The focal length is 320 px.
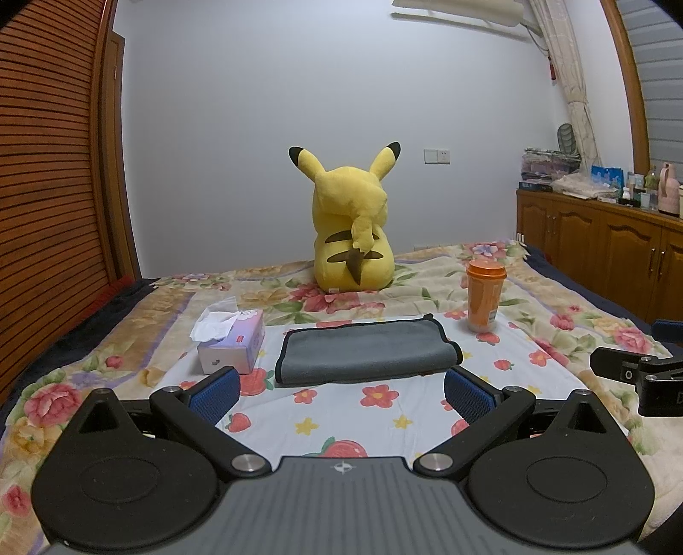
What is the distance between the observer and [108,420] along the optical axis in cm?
7.3

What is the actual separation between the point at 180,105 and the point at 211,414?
2101 mm

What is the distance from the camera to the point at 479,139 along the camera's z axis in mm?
1751

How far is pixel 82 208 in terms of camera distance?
68.5 centimetres

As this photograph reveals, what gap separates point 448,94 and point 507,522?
216.1cm

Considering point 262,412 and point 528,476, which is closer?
point 528,476

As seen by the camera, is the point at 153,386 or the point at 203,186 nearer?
the point at 153,386

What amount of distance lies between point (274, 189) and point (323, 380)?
1551 millimetres

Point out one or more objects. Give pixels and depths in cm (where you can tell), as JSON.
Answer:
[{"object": "slatted wooden wall", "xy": [47, 171]}, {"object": "orange cup", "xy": [485, 297], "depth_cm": 57.6}, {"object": "tissue box", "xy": [233, 342], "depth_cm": 50.7}, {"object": "yellow plush", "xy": [352, 226], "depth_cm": 84.5}, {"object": "grey towel", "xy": [365, 352], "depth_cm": 53.6}]

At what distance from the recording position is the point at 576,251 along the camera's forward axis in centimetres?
139.1

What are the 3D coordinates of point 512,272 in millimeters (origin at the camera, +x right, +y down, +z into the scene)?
(582, -83, 996)

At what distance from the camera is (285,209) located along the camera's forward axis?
1.825 m

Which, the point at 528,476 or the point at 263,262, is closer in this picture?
the point at 528,476

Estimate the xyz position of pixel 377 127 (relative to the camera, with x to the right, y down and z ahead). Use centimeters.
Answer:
(19.0, -100.5, 170.5)

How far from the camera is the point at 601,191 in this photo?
1183 mm

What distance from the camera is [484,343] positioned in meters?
0.567

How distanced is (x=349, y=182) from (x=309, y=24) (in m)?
1.510

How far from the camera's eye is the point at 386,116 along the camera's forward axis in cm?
168.3
